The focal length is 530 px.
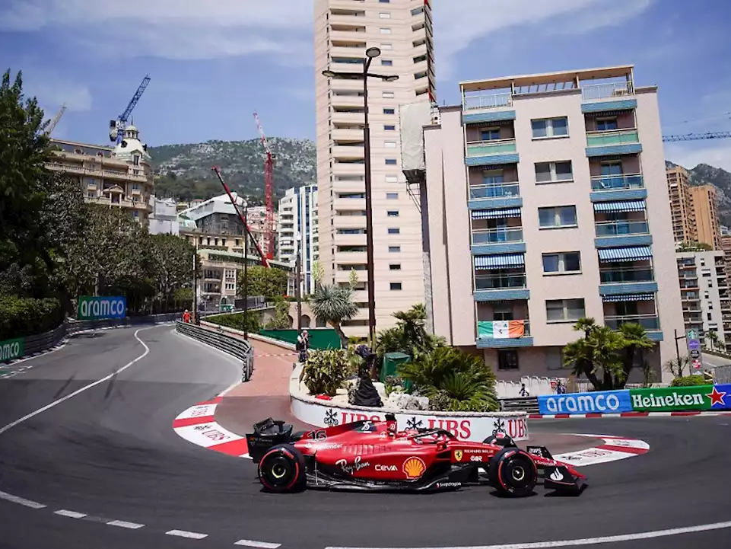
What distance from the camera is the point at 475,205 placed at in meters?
39.8

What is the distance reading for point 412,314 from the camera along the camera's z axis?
27.2m

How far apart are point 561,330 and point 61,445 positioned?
3182 centimetres

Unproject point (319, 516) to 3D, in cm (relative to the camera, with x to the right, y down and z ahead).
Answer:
(-70, 374, 826)

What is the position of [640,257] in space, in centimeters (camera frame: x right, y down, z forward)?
(1927, -117, 3675)

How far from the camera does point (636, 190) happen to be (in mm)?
37772

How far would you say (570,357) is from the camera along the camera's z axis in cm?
3054

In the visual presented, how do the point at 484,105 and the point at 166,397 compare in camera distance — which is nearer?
the point at 166,397

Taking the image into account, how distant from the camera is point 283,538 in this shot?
725 cm

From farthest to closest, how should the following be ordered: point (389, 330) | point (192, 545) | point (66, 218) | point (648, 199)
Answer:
point (66, 218) → point (648, 199) → point (389, 330) → point (192, 545)

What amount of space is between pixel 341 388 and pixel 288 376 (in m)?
7.43

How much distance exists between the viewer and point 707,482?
9732 mm

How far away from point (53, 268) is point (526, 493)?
186 feet

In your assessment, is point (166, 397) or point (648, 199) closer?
point (166, 397)

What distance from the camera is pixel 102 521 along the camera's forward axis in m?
8.05

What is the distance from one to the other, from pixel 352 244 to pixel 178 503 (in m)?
71.0

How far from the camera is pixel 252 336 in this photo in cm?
4816

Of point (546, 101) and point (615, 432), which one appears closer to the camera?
point (615, 432)

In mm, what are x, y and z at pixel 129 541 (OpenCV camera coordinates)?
(-3129, 3544, 7197)

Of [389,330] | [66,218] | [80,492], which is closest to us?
[80,492]

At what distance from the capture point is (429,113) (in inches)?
1841

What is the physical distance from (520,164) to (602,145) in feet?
19.4

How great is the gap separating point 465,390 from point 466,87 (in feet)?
106
